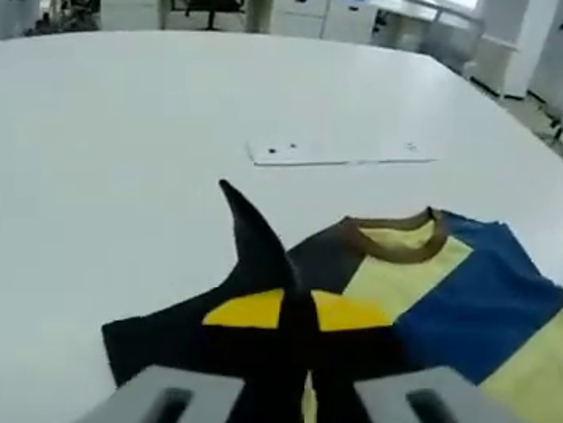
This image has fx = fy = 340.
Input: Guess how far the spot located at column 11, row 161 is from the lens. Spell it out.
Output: thirty-three centimetres
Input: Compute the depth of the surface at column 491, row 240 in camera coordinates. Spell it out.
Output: thirty-six centimetres
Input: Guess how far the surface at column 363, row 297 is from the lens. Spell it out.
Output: twenty-nine centimetres
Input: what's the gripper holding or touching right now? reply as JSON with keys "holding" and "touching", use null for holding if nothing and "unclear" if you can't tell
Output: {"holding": "unclear", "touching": "dark part of the shirt"}
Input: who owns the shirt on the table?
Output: Can't tell from the photo.
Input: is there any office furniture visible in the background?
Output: Yes, there are cabinets and chairs at the back of the room.
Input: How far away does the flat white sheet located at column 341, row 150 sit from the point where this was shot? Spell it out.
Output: forty-seven centimetres
